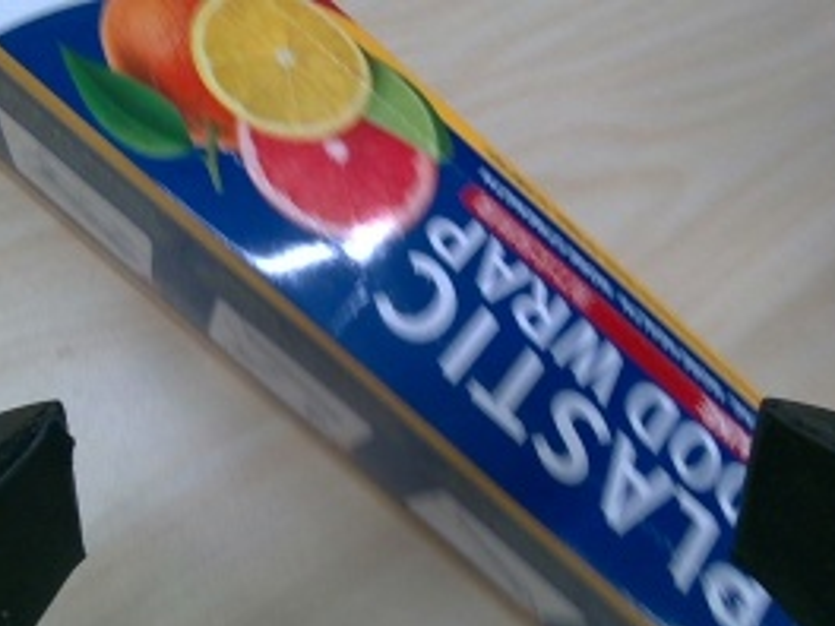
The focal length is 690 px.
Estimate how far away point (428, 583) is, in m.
0.15
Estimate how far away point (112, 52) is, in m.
0.11
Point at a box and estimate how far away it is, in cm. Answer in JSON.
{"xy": [219, 128], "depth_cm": 11.1}
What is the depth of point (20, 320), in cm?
14.2
